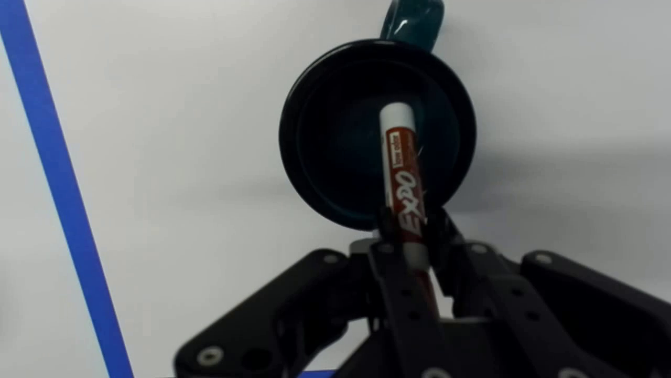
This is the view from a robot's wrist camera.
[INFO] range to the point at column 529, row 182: 30.5 centimeters.
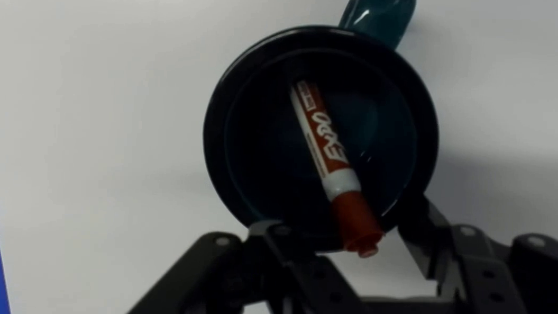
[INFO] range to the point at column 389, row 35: 16.9 centimeters.
